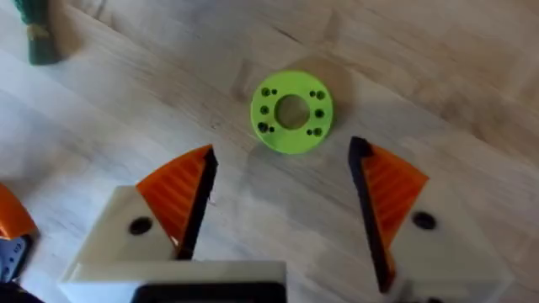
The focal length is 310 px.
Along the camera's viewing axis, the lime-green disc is 33.4cm out.
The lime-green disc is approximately 8.5cm in width.
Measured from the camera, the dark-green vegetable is 35.6cm away.
